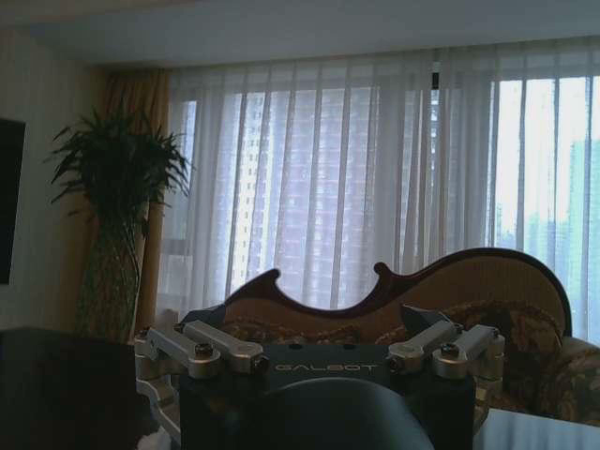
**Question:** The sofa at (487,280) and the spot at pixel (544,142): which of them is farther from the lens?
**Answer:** Farther: the spot at pixel (544,142)

